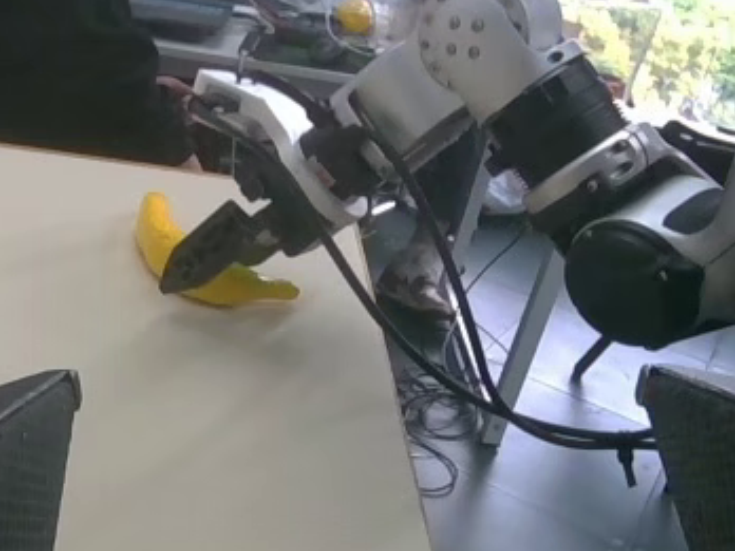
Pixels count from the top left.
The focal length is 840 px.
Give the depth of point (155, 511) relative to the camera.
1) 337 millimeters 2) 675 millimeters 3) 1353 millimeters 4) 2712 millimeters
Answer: 1)
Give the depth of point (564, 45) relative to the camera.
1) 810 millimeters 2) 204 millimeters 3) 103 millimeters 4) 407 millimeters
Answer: 4)
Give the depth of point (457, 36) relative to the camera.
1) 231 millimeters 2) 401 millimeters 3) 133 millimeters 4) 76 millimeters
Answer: 2)
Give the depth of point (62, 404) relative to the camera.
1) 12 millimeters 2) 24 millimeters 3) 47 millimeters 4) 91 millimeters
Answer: 4)
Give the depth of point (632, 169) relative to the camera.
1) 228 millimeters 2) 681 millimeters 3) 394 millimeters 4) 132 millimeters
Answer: 3)
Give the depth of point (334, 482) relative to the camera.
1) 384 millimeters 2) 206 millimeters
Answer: 1)
